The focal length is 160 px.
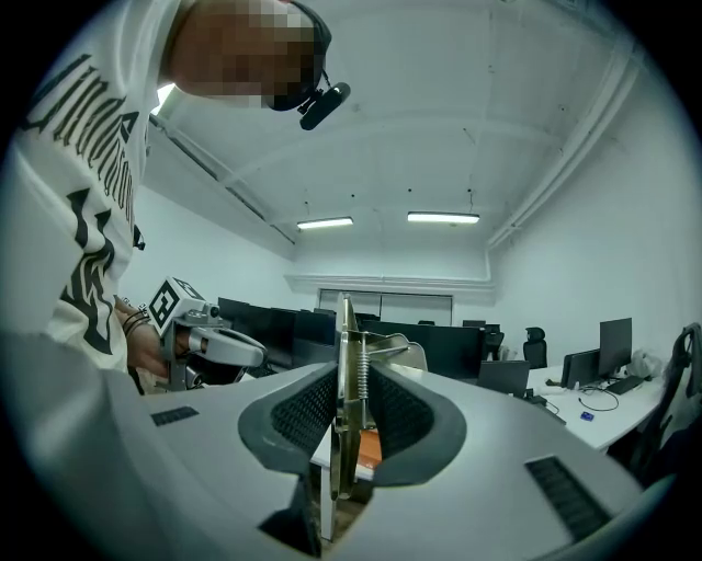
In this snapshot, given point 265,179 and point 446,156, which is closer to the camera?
point 446,156

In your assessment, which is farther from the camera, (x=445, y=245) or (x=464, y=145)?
(x=445, y=245)

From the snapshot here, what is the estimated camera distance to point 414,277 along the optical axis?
139.07 inches

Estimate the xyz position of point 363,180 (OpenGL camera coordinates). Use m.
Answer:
(0.179, 1.813, -2.701)

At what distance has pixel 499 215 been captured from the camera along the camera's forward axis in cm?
272.6

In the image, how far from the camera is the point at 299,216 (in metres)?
3.741

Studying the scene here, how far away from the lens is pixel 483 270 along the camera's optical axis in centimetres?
349.4

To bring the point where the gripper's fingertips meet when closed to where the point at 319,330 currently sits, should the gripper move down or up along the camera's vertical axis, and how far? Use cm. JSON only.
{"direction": "down", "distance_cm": 34.3}

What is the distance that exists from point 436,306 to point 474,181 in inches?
114.66

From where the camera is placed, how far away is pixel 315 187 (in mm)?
2987

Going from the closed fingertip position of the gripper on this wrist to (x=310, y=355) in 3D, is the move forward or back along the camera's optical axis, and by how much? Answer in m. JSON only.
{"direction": "forward", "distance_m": 1.000}

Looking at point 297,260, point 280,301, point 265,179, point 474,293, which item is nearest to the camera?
point 265,179

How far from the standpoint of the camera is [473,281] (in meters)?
3.150

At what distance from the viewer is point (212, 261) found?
258.0 cm

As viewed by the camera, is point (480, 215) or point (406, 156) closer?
point (406, 156)

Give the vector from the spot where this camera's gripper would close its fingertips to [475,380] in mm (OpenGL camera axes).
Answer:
(628, -455, -554)

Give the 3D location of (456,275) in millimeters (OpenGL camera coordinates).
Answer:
(2510, 143, -3667)

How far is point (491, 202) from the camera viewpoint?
248.0cm

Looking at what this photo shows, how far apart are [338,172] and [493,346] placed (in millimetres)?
4230

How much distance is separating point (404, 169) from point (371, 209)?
1.115 meters

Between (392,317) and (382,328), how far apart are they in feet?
11.612

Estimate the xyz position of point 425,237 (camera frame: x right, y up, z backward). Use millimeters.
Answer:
(1826, 1133, -3986)

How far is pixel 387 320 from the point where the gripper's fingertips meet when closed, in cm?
429.8

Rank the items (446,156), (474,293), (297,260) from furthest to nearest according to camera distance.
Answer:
(297,260) > (474,293) > (446,156)

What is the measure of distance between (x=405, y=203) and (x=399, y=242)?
1.243 m

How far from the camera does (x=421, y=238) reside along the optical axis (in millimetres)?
4003

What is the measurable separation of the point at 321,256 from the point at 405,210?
8.473 ft
